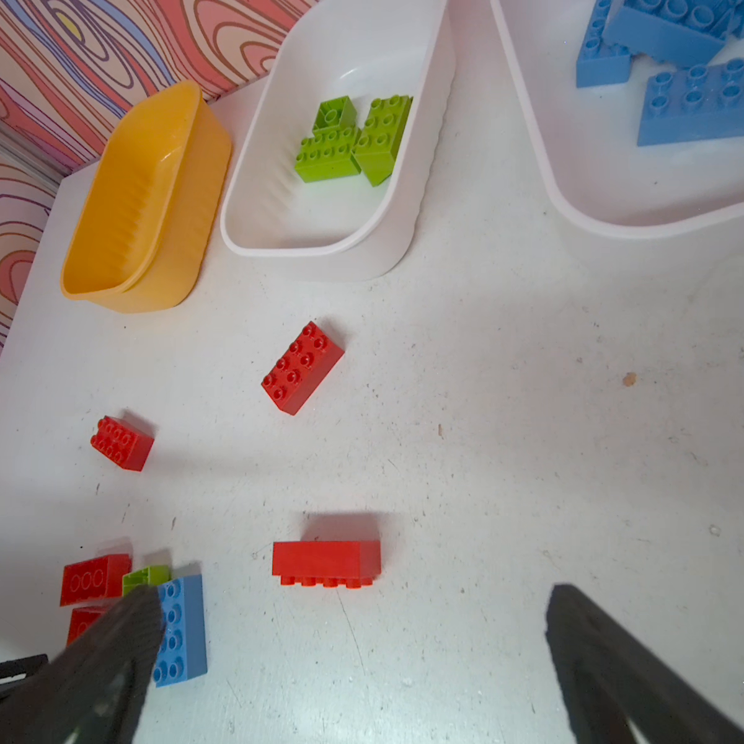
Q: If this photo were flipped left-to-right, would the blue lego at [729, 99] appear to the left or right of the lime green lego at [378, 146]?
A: left
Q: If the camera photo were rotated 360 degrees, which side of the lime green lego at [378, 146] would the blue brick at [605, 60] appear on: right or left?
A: right
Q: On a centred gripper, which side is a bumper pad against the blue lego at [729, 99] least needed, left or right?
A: left
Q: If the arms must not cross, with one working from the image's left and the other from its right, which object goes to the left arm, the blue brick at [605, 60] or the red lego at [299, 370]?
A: the red lego
